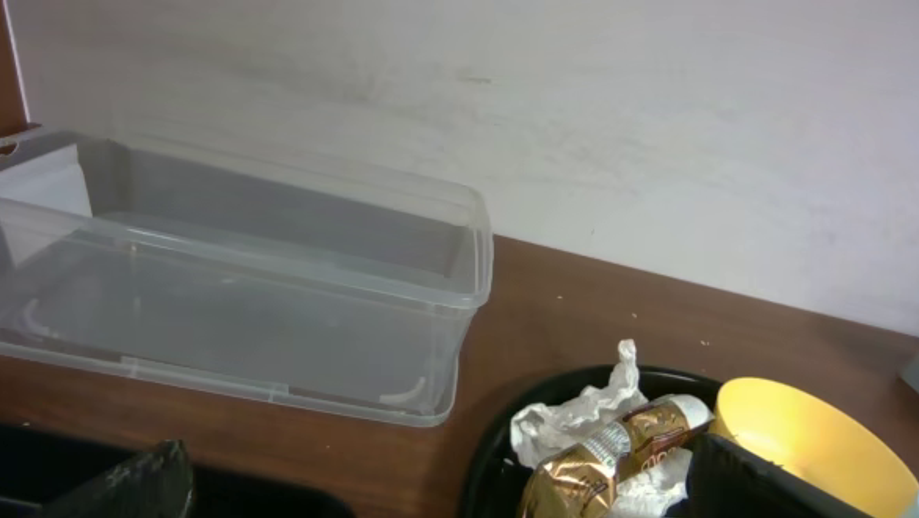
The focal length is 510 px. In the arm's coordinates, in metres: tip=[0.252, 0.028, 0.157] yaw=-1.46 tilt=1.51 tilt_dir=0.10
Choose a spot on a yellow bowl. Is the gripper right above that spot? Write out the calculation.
Yellow bowl: at (780, 423)
Where the gripper would land: below the image
Error right in the image: about 0.283 m
Error up in the image: about 0.207 m
Image right, in the arm's axes = (cos(yaw), sin(yaw)) = (cos(-1.46), sin(-1.46)) = (0.111, -0.994)
Image up, in the arm's axes = (-sin(yaw), cos(yaw)) = (0.994, 0.111)
Move = error right * image right + error up * image up = 0.283 * (0.111, -0.994) + 0.207 * (0.994, 0.111) = (0.237, -0.258) m
Target = tip + move = (0.252, 0.028) + (0.237, -0.258) = (0.489, -0.230) m
Length of the move = sqrt(0.237^2 + (-0.258)^2) = 0.350 m
Lined up (within 0.02 m)? 0.350 >= 0.02, so no
